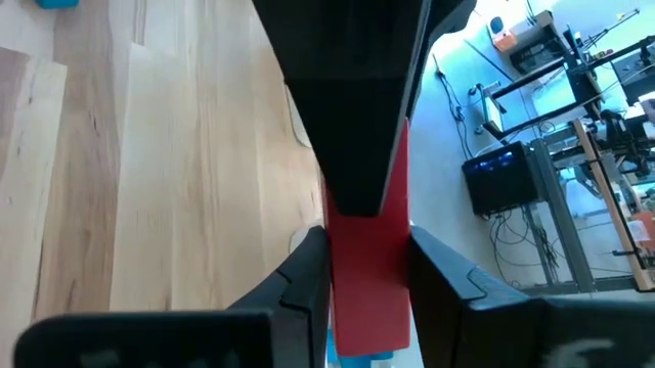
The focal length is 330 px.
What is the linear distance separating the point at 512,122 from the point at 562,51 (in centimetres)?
87.9

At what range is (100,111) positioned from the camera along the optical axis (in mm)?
288

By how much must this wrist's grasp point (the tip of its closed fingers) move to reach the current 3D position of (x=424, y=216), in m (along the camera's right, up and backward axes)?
(0.617, -0.201, -2.206)

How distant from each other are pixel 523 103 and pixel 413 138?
7.594 feet

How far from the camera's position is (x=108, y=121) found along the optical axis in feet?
0.950

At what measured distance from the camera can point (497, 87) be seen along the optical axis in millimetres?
3994

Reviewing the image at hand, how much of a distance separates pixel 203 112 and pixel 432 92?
3033 mm

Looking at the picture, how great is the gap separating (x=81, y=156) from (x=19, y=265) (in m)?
0.089

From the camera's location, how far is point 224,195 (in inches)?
13.50

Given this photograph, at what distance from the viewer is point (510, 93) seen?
4.053m

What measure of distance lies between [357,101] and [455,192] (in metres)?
2.875

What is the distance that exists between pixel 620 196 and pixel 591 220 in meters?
0.277

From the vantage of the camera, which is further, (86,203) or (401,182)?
(86,203)

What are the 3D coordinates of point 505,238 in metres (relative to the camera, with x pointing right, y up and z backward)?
(1.554, -0.492, -3.002)

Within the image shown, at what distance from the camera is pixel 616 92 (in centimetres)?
284.2

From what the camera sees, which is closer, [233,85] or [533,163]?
[233,85]

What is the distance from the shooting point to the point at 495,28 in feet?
14.512

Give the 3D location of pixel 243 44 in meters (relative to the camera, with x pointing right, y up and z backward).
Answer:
(-0.119, 0.182, -0.428)

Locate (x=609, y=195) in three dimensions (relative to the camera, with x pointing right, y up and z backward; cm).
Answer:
(188.6, -7.6, -224.8)

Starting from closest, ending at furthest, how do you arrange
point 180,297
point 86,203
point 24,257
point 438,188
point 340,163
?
point 340,163 < point 24,257 < point 86,203 < point 180,297 < point 438,188

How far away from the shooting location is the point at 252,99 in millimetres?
409

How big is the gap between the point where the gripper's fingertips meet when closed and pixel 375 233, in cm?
1.3

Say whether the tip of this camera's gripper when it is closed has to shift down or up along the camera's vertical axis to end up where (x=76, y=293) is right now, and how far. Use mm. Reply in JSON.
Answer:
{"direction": "down", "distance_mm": 61}

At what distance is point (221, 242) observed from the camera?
0.325 meters

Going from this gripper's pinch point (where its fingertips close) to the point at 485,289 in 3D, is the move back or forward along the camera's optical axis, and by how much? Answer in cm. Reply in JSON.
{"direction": "back", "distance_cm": 4.4}

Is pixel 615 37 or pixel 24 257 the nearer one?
pixel 24 257

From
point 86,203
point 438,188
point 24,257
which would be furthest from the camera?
point 438,188
